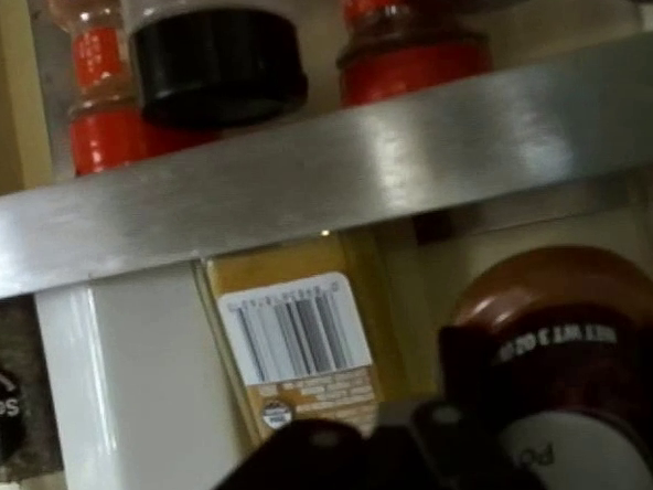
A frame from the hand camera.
<question>quick q: the white container at (136, 408) under 10 cm from the cam?
(A) No (B) Yes</question>
<answer>(A) No</answer>
<question>How far away from the viewer does the metal rail at (472, 155) sit?
(A) 10 cm (B) 26 cm (C) 16 cm</question>
<answer>(C) 16 cm</answer>
<question>Would you say the yellow jar at (301, 330) lies more than 30 cm from where the camera is?
(A) No (B) Yes</question>
<answer>(A) No</answer>
<question>I'm trying to figure out how much farther back point (212, 435) is than point (549, 99). Any idea?
(A) 3 cm (B) 6 cm</question>
<answer>(B) 6 cm</answer>
<question>How far are the metal rail at (472, 155) and the yellow jar at (301, 330) from each other?
(A) 12 cm (B) 6 cm</question>
<answer>(B) 6 cm</answer>
<question>Point (8, 205) — depth?
(A) 21 cm (B) 15 cm</question>
<answer>(A) 21 cm</answer>
